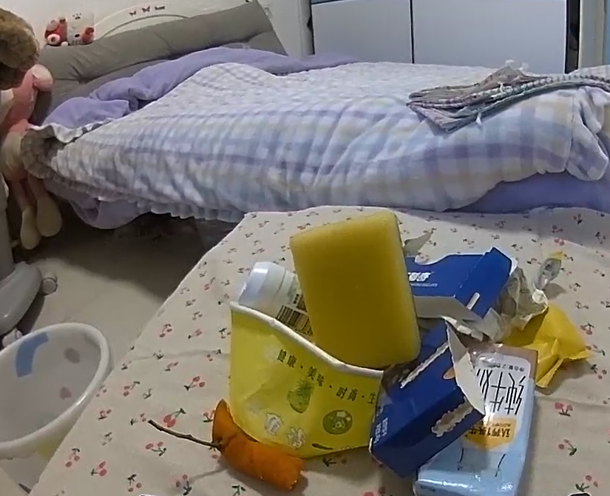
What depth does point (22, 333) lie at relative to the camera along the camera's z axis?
43.54 inches

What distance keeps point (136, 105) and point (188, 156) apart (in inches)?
29.87

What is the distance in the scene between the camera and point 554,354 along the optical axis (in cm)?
27.7

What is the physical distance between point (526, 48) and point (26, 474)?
2.512 meters

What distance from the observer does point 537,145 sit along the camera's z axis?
1.478ft

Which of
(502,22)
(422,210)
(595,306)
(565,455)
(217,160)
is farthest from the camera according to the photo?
(502,22)

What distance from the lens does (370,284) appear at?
0.251m

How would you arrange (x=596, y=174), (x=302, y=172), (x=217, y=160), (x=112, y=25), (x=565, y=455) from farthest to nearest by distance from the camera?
1. (x=112, y=25)
2. (x=217, y=160)
3. (x=302, y=172)
4. (x=596, y=174)
5. (x=565, y=455)

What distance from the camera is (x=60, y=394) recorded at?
0.495m

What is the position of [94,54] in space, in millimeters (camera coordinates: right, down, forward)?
(-907, -883, 1705)

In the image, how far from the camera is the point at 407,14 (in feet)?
7.842

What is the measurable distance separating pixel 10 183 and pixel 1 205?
41.6 centimetres

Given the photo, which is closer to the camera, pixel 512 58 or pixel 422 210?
pixel 422 210

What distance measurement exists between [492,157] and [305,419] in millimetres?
373

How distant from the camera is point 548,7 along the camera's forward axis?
6.096 ft

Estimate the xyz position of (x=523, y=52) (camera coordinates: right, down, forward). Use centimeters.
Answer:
(105.3, -109.1, 204.1)

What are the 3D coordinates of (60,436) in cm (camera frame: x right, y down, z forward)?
(-21.8, 14.5, 33.1)

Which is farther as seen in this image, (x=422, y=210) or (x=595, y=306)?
(x=422, y=210)

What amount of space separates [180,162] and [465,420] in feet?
2.788

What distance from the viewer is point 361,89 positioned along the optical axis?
2.999 feet

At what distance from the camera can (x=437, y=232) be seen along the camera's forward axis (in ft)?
1.651

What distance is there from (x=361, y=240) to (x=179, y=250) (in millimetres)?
1176

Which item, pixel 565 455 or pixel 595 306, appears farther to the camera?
pixel 595 306
